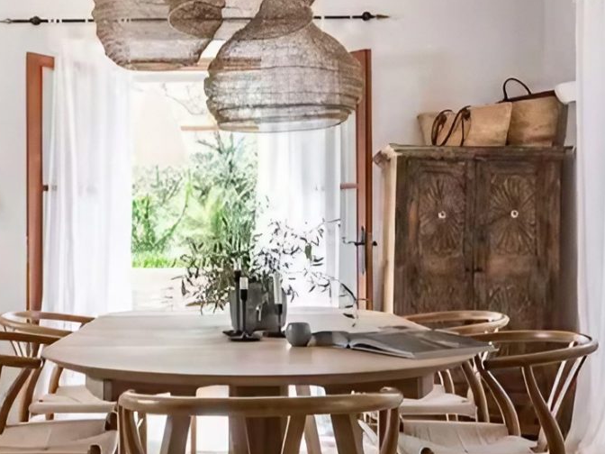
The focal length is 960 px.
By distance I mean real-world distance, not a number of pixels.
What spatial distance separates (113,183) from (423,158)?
178 centimetres

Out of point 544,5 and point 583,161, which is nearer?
point 583,161

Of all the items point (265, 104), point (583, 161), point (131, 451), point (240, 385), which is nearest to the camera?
point (131, 451)

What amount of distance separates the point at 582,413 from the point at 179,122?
4879 mm

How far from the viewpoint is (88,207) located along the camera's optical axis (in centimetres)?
540

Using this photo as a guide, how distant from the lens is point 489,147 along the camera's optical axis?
4996 millimetres

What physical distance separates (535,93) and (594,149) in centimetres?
97

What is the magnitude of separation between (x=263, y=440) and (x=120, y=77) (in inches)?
134

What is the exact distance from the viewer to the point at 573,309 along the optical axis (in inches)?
206

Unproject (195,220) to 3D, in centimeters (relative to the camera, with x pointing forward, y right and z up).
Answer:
(915, -103, 6)

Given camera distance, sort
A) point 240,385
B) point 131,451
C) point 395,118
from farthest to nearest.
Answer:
point 395,118, point 240,385, point 131,451

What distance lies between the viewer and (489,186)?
16.3 feet

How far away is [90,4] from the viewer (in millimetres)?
5518

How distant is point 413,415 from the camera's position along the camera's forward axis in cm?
327

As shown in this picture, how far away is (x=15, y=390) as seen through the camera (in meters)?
2.68

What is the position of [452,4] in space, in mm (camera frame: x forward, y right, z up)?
(5687, 859, 1284)

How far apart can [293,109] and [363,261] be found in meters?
2.52

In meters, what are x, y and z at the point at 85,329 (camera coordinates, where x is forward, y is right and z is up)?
(3.07, -0.71, -0.33)

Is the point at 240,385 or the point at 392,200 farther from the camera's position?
the point at 392,200

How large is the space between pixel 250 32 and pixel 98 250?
121 inches

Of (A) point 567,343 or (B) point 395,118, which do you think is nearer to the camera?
(A) point 567,343

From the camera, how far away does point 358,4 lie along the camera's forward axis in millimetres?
5658

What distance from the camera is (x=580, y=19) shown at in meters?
4.91
